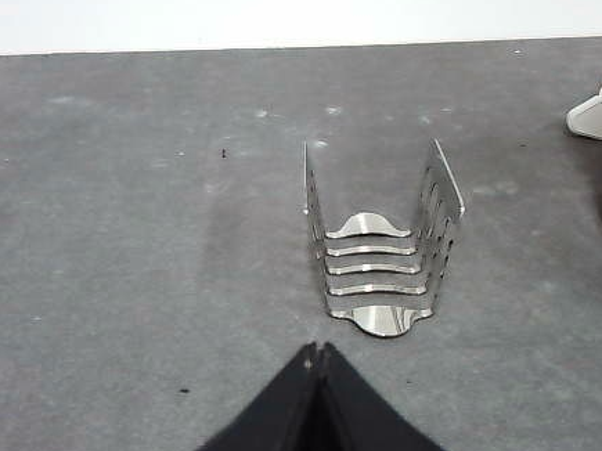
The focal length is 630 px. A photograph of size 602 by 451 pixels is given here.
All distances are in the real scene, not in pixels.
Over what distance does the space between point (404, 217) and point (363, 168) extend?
0.244ft

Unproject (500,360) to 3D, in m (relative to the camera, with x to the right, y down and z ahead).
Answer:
(0.093, 0.063, 0.291)

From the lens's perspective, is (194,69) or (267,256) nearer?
(267,256)

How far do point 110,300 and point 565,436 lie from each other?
0.23 metres

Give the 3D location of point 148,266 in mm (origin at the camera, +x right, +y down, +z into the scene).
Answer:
(-87, 24, 364)

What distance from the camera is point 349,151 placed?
0.49 m

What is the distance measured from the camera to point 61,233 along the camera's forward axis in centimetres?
39.6

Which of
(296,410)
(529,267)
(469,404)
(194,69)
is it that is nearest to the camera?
(296,410)

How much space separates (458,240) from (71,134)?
1.083ft

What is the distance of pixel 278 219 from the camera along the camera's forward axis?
1.324ft

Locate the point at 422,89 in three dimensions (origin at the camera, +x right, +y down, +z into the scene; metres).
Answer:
(0.116, -0.130, 0.597)

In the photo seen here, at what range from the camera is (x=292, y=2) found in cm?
69.4

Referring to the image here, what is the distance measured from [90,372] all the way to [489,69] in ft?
1.64

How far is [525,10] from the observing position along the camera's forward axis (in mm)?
709

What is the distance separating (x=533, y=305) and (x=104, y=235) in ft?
0.83

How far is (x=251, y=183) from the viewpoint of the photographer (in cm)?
44.5

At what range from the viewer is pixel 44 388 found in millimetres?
285

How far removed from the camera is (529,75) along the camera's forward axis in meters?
0.62

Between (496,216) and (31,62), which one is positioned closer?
(496,216)

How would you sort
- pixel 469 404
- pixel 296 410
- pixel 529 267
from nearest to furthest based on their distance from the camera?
pixel 296 410, pixel 469 404, pixel 529 267

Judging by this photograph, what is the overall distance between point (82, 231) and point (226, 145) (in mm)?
144

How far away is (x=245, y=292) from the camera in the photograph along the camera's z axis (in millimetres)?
340

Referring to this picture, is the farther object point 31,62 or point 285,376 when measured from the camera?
point 31,62
